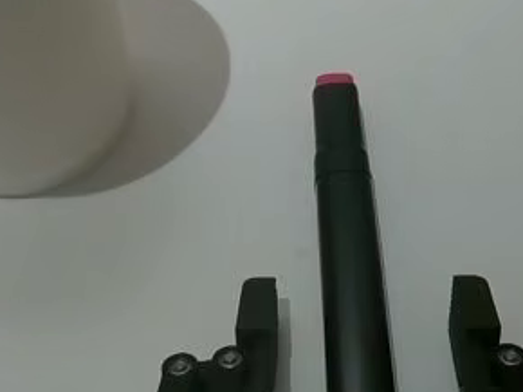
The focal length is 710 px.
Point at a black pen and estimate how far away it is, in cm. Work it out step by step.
Position in the image: (359, 362)
Endpoints: (322, 265), (379, 261)
Span in pixels = sqrt((379 - 322)^2 + (265 - 261)^2) = 57 px
True span: about 1.4 cm
Depth = focal length * true span / span in pixels = 710 * 1.4 / 57 = 17.4 cm
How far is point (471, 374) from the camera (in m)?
0.15
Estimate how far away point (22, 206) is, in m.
0.20
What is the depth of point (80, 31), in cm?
17.4
